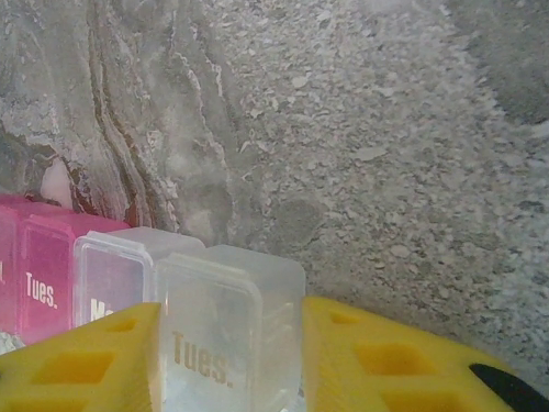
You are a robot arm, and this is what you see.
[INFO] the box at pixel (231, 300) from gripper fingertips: 1.0 cm
